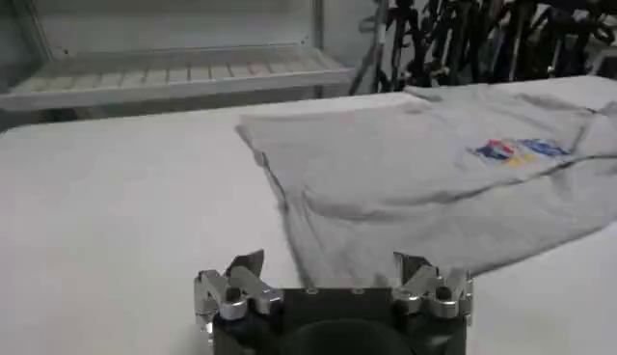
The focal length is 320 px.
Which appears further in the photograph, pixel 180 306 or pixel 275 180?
pixel 275 180

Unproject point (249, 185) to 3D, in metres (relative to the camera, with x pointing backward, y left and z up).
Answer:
(-0.350, 0.066, -0.004)

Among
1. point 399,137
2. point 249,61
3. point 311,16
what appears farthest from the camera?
point 311,16

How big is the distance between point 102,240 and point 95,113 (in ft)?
3.408

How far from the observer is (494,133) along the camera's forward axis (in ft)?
1.560

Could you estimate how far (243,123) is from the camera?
0.478 metres

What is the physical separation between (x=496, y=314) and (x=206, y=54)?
1.120 m

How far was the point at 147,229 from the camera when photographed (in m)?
0.290

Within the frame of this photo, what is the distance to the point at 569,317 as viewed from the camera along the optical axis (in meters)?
0.224

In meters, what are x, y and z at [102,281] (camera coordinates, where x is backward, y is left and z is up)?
(-0.241, 0.158, -0.076)

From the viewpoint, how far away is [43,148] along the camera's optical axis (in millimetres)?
406

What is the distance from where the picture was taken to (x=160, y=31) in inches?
41.84

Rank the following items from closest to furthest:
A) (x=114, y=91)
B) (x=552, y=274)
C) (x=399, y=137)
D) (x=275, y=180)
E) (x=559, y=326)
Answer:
(x=559, y=326) → (x=552, y=274) → (x=275, y=180) → (x=399, y=137) → (x=114, y=91)

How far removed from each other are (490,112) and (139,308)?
57.8 centimetres

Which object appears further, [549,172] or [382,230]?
[549,172]

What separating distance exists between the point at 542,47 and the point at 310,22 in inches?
37.71

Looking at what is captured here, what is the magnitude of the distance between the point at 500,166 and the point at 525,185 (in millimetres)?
42

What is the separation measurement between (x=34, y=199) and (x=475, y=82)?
1.533 m

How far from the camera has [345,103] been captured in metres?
0.566

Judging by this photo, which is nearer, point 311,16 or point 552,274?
point 552,274

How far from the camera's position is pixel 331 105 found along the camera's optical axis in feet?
1.818

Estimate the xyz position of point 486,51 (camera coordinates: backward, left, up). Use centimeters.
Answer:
(-145.3, -81.5, 59.8)

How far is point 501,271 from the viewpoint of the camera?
0.258 m
